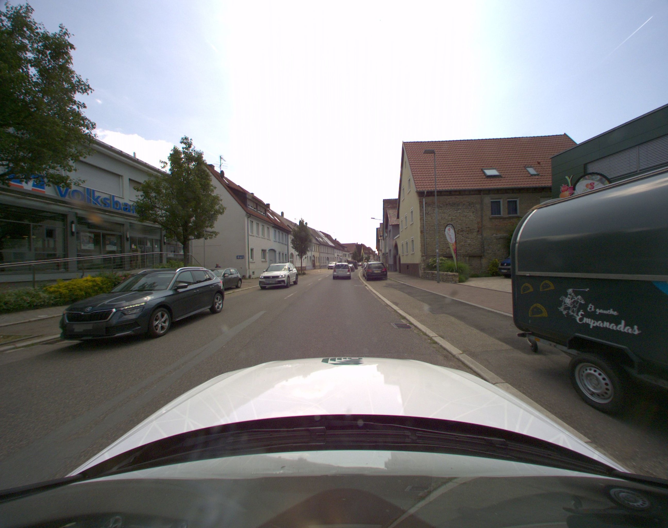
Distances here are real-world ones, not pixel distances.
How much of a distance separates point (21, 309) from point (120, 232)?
760 centimetres

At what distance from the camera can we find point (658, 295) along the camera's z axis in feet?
6.63

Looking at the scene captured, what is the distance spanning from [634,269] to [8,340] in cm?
1077

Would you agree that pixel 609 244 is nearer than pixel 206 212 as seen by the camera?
Yes

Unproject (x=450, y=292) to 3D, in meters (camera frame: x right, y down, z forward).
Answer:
(4.90, 1.28, 11.00)

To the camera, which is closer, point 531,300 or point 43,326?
point 531,300

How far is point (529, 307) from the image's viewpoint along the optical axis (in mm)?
3369

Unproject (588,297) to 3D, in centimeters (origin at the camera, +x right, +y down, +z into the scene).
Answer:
(255, 35, 255)

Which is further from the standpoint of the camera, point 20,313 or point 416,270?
point 416,270

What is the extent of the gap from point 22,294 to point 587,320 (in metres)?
15.0

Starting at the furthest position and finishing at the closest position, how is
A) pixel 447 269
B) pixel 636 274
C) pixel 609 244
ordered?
1. pixel 447 269
2. pixel 609 244
3. pixel 636 274

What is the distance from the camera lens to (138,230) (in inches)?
731

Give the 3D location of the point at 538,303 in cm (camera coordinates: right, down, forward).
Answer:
(258, 53, 323)

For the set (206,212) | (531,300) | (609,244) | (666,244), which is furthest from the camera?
(206,212)

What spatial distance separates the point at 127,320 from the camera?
525 cm

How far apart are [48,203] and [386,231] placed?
36.7 meters

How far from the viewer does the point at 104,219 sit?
13.9 metres

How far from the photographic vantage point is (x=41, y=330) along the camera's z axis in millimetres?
6628

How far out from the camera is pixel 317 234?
77353 millimetres

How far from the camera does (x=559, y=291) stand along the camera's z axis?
9.44ft

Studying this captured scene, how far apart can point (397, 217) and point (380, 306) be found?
22.3 meters

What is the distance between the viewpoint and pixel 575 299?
2.73 m

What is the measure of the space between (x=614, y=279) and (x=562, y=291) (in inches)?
21.2
